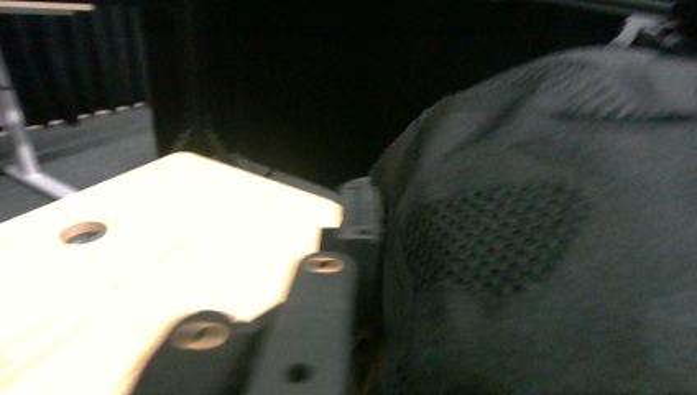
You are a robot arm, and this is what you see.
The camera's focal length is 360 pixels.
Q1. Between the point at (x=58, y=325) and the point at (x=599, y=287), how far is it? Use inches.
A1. Approx. 16.4 inches.

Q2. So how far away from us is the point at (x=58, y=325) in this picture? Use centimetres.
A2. Approx. 32.2 centimetres.

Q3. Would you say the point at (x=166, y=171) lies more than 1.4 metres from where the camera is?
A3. No.

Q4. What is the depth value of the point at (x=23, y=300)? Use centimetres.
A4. Approx. 33.9 centimetres.

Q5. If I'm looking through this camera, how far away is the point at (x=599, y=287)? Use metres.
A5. Approx. 0.054 metres.

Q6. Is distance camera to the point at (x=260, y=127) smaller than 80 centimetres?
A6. No.

